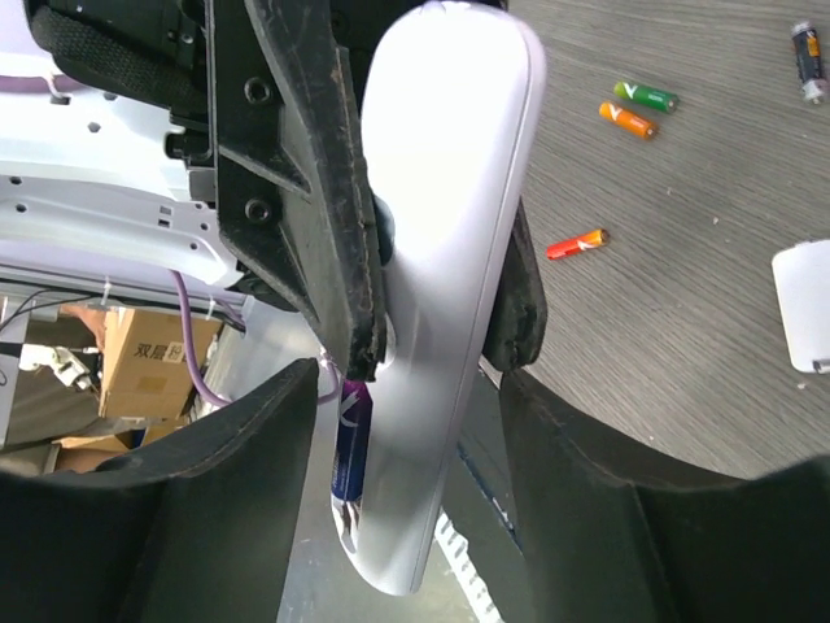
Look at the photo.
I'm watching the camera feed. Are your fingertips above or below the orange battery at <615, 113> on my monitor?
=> In the picture, the fingertips are below the orange battery at <615, 113>.
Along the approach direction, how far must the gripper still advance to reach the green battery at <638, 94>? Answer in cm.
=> The green battery at <638, 94> is 22.1 cm ahead.
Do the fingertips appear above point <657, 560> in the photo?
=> Yes.
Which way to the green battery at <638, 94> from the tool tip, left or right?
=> Easy: right.
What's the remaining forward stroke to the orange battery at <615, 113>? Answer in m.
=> 0.222 m or so.
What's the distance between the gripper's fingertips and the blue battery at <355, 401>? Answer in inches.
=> Around 1.3 in to the blue battery at <355, 401>.
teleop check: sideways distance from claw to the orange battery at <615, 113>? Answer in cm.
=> Estimate: 12.8 cm right.
